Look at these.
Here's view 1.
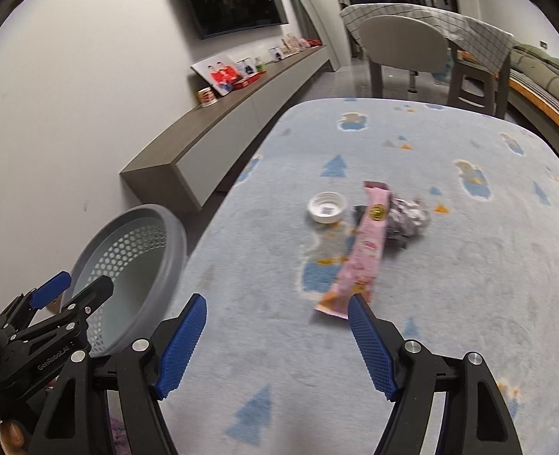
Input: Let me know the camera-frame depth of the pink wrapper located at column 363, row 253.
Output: around 17.3 centimetres
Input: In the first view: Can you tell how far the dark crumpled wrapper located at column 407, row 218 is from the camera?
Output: around 19.9 centimetres
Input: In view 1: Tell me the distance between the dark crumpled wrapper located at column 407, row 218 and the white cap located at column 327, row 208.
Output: around 9.1 centimetres
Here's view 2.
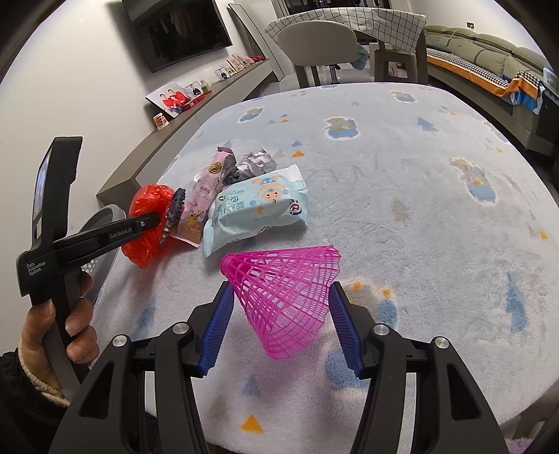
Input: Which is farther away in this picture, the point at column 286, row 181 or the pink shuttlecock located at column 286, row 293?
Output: the point at column 286, row 181
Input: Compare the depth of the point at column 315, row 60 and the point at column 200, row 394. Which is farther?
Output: the point at column 315, row 60
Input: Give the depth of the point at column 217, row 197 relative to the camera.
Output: around 20.4 centimetres
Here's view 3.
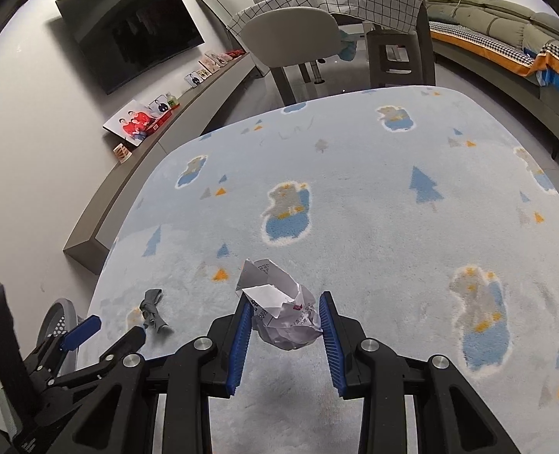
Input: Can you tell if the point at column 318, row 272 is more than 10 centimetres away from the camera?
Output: yes
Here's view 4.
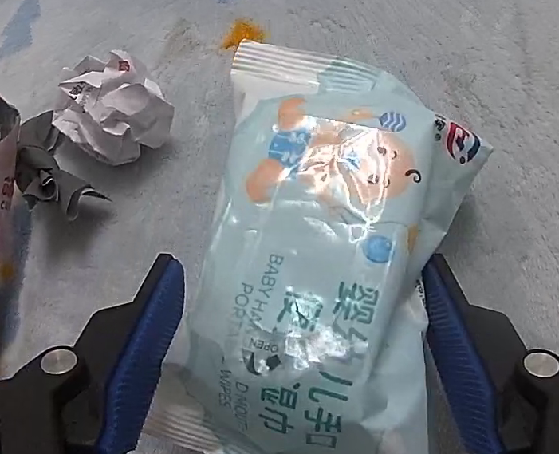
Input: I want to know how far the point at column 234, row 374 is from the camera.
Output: around 9.7 centimetres
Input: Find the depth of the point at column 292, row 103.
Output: around 11.4 centimetres
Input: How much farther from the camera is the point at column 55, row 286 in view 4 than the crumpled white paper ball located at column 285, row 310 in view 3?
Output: 6.1 centimetres
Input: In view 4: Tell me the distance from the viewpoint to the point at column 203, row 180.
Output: around 16.3 centimetres
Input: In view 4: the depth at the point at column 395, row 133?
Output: around 10.7 centimetres
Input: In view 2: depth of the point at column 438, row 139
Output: around 23.1 centimetres
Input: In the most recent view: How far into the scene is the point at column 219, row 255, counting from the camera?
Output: around 10.6 centimetres
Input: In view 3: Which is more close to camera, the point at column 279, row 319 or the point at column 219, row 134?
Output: the point at column 279, row 319
